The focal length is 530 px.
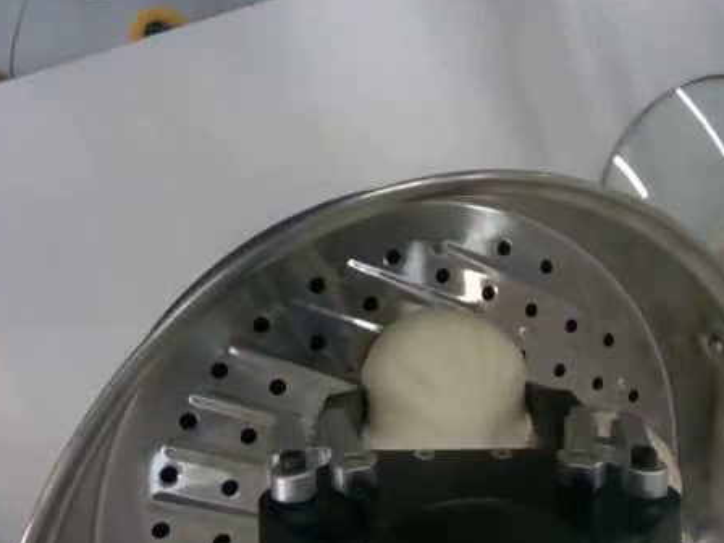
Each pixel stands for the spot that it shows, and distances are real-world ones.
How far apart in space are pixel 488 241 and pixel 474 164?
0.174 meters

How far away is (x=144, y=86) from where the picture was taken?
0.356m

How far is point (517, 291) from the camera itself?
9.94 inches

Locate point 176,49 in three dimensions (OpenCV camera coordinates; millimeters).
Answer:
(-118, -143, 359)

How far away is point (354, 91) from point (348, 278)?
0.199m

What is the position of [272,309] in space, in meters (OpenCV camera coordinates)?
(-0.036, 0.016, 0.227)

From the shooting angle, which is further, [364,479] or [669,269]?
[669,269]

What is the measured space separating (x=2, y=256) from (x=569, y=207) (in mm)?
329

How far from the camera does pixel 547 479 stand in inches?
5.77

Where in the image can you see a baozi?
[441,375]

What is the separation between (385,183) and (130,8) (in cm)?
63.5

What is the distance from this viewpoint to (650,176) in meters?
0.435

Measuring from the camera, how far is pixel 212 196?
366mm

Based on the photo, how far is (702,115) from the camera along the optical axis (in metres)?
0.445

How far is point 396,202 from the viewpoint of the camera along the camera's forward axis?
165 mm

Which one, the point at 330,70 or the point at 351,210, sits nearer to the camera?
the point at 351,210

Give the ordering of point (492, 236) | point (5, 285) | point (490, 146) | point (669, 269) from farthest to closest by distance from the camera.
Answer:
1. point (490, 146)
2. point (5, 285)
3. point (492, 236)
4. point (669, 269)

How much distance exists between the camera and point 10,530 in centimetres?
35.4
